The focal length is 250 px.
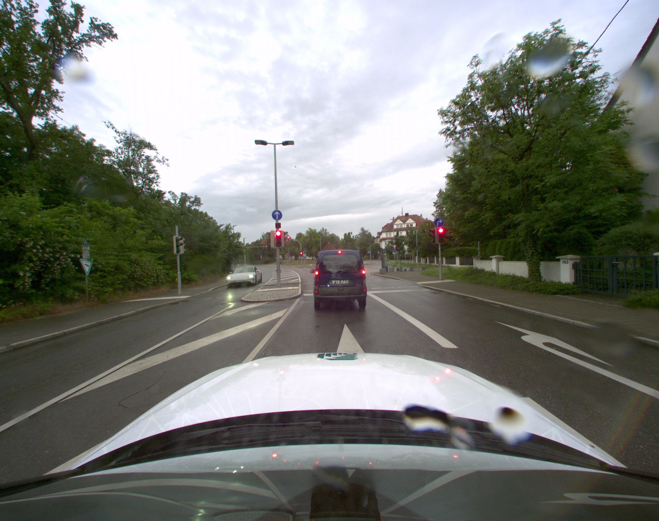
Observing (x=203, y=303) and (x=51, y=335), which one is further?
(x=203, y=303)

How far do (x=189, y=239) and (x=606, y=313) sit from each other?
75.4 ft

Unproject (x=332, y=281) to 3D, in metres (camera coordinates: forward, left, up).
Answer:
(7.21, 0.05, -0.64)

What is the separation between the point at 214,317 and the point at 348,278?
4051mm

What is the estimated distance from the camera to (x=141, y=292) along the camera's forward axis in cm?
1435

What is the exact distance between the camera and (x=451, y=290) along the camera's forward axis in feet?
33.8

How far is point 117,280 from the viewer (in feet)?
42.2

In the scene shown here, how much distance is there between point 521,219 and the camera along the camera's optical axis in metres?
8.31

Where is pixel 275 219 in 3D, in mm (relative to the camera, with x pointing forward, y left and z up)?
(13948, 3303, 2177)

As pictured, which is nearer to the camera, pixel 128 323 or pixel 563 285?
pixel 128 323

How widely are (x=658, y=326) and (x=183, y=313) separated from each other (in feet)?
38.2

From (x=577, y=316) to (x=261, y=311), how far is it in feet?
26.6

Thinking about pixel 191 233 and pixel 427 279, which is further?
pixel 191 233

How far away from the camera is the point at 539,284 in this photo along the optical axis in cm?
902

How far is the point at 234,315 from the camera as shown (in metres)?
7.27

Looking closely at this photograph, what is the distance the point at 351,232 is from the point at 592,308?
73048mm

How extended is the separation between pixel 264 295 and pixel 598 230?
58.6ft

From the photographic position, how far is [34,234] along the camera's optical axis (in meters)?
8.53

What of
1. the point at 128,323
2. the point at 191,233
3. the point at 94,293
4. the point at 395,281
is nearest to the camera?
the point at 128,323

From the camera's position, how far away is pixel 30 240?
8427 millimetres

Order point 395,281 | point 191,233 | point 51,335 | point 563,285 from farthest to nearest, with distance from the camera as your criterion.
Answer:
point 191,233 → point 395,281 → point 563,285 → point 51,335

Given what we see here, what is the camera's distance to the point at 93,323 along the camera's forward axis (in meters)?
7.15

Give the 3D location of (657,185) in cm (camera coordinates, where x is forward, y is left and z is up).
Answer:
(1171, -1535, 344)
